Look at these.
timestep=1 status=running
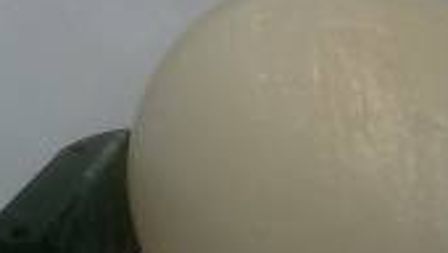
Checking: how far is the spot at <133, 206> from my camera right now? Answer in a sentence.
From the look of it, the spot at <133, 206> is 88 mm from the camera.

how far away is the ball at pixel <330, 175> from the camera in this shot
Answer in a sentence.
From the viewpoint of this photo, the ball at pixel <330, 175> is 72 mm away.

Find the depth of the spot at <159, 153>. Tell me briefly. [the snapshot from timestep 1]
The camera depth at the spot at <159, 153> is 83 mm.

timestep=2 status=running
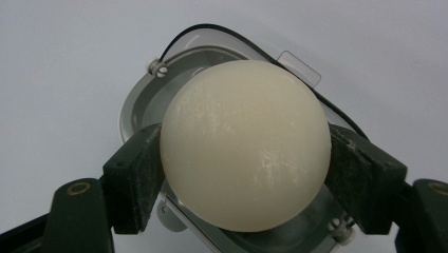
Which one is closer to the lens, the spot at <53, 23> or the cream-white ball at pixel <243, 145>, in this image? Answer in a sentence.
Between the spot at <53, 23> and the cream-white ball at pixel <243, 145>, the one that comes first in depth is the cream-white ball at pixel <243, 145>.

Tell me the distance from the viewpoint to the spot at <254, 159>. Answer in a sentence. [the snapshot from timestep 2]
Along the camera's viewing axis, the spot at <254, 159> is 74 mm out.

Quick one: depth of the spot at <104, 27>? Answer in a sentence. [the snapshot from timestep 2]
The distance between the lens and the spot at <104, 27> is 195 mm.

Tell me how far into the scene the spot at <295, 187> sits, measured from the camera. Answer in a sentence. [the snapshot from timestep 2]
The camera sees the spot at <295, 187> at a depth of 75 mm.

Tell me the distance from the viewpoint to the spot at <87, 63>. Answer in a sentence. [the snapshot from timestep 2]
From where the picture was taken, the spot at <87, 63> is about 193 mm away.

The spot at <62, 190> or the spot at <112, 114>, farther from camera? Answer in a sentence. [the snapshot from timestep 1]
Between the spot at <62, 190> and the spot at <112, 114>, the more distant from the lens is the spot at <112, 114>.

